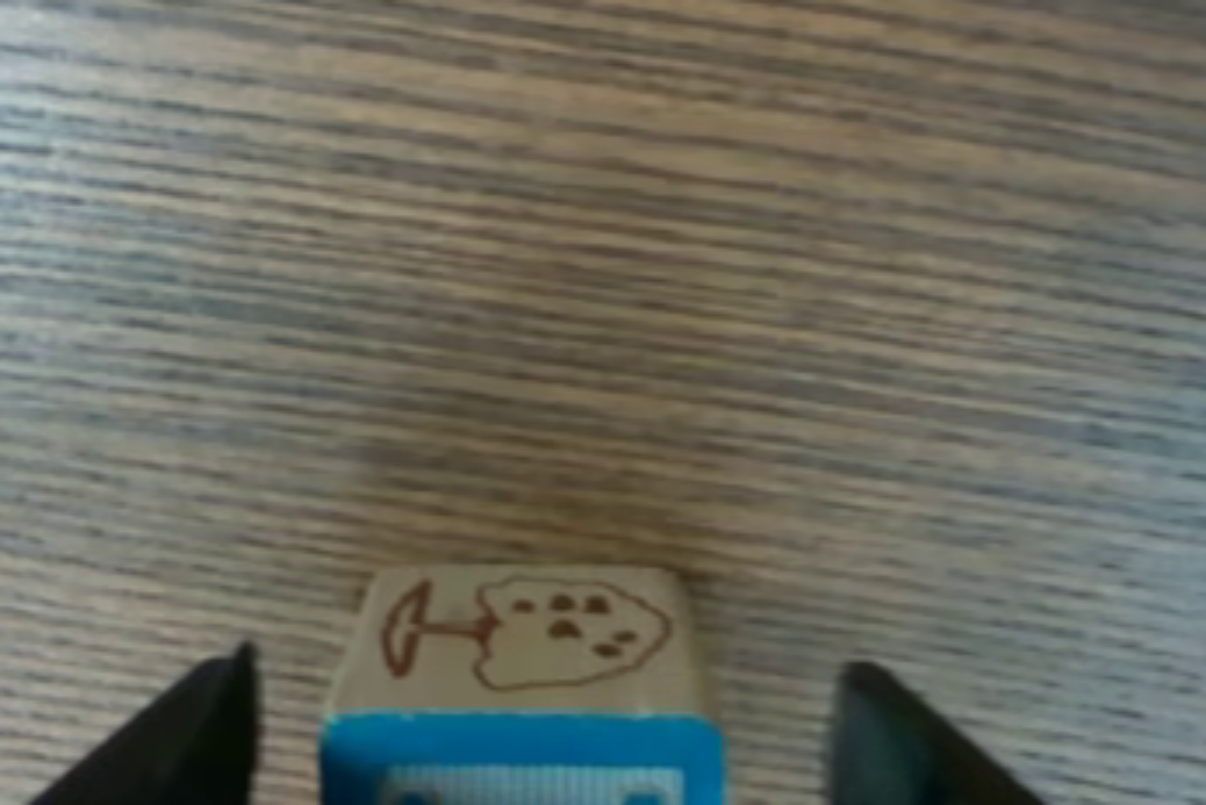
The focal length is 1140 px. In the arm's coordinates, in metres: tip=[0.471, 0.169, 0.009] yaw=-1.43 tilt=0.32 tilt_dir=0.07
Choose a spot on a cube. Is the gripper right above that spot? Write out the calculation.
Cube: at (521, 737)
Going straight down, the gripper lands at: (541, 714)
Offset right in the picture ≈ -0.001 m
Offset up in the picture ≈ 0.005 m (as if seen from straight overhead; perspective puts the point's pixel below the landing spot)
Picture right, in the arm's axes = (cos(yaw), sin(yaw)) = (cos(-1.43), sin(-1.43)) = (0.140, -0.990)
Picture up, in the arm's axes = (-sin(yaw), cos(yaw)) = (0.990, 0.140)
Move = offset right * picture right + offset up * picture up = -0.001 * (0.140, -0.990) + 0.005 * (0.990, 0.140) = (0.005, 0.002) m
Target = tip + move = (0.471, 0.169) + (0.005, 0.002) = (0.476, 0.171) m
Length of the move = sqrt(0.005^2 + 0.002^2) = 0.005 m
Lined up (within 0.02 m)? 0.005 < 0.02, so yes
